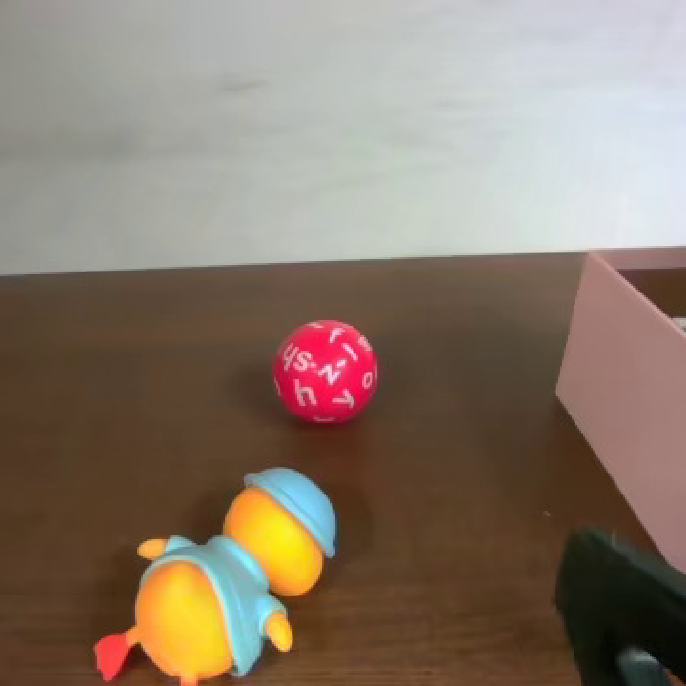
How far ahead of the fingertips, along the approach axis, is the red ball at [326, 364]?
25.6 centimetres
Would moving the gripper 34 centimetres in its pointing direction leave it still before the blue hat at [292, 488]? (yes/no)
No
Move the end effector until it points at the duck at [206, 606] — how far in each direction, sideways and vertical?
Left by 2.4 centimetres; down by 12.3 centimetres
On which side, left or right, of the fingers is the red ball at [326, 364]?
Right
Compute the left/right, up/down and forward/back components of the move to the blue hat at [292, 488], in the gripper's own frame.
Right by 1.1 centimetres; down by 11.3 centimetres; forward by 15.7 centimetres
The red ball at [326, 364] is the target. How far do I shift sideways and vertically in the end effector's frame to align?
Right by 3.4 centimetres; down by 10.1 centimetres
